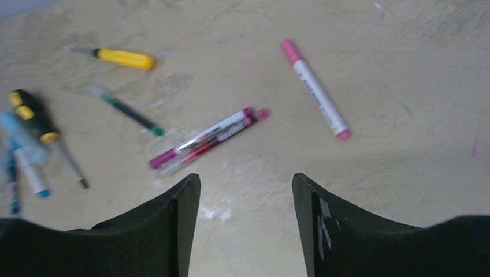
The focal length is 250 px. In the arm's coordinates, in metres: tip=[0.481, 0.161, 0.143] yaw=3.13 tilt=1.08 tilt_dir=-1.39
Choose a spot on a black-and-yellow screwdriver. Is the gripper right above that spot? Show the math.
Black-and-yellow screwdriver: at (26, 103)
Where the gripper would land: (286, 193)
Offset right in the image: about -0.372 m
Offset up in the image: about 0.132 m
Image right, in the arm's axes = (cos(yaw), sin(yaw)) = (cos(3.13), sin(3.13)) = (-1.000, 0.012)
Image up, in the arm's axes = (-sin(yaw), cos(yaw)) = (-0.012, -1.000)
Move = offset right * image right + offset up * image up = -0.372 * (-1.000, 0.012) + 0.132 * (-0.012, -1.000) = (0.370, -0.136) m
Target = tip + move = (0.481, 0.161) + (0.370, -0.136) = (0.851, 0.025) m
Distance to move = sqrt(0.370^2 + (-0.136)^2) = 0.394 m
Lined up (within 0.02 m)? 0.394 >= 0.02, so no
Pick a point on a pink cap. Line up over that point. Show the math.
Pink cap: at (291, 52)
Where the gripper would land: (286, 193)
Offset right in the image: about 0.015 m
Offset up in the image: about 0.146 m
Image right, in the arm's axes = (cos(yaw), sin(yaw)) = (cos(3.13), sin(3.13)) = (-1.000, 0.012)
Image up, in the arm's axes = (-sin(yaw), cos(yaw)) = (-0.012, -1.000)
Move = offset right * image right + offset up * image up = 0.015 * (-1.000, 0.012) + 0.146 * (-0.012, -1.000) = (-0.017, -0.146) m
Target = tip + move = (0.481, 0.161) + (-0.017, -0.146) = (0.464, 0.015) m
Distance to move = sqrt((-0.017)^2 + (-0.146)^2) = 0.147 m
Lined up before moving (within 0.02 m)? 0.147 >= 0.02, so no
